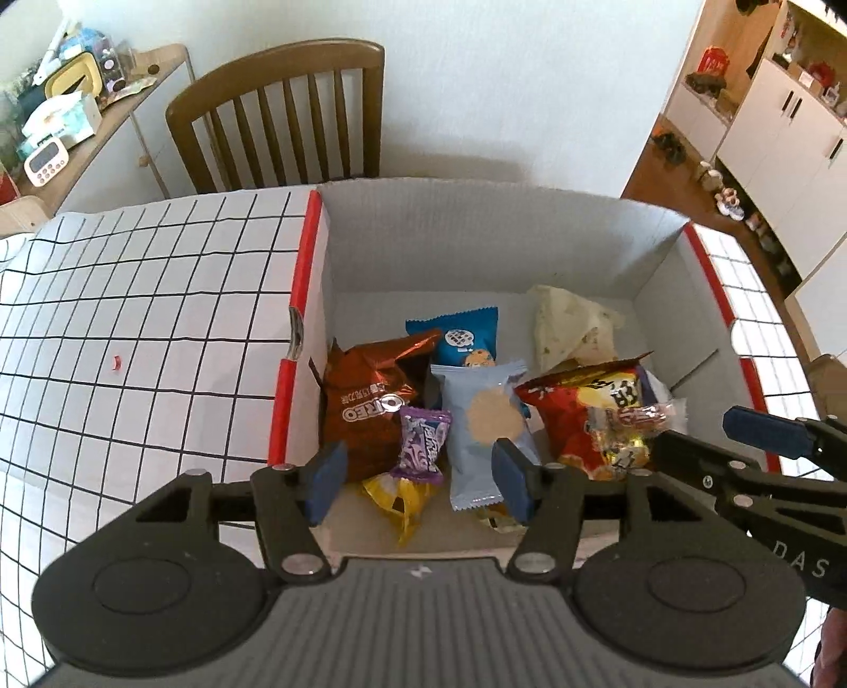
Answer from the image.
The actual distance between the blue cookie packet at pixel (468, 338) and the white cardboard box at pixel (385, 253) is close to nine centimetres.
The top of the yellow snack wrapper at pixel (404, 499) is five centimetres above the table.
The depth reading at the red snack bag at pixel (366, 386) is twenty-three centimetres.
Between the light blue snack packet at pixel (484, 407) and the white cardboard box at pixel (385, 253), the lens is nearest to the light blue snack packet.
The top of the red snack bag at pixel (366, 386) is six centimetres above the table.
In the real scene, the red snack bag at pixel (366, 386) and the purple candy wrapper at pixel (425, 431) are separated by four centimetres, point to point.
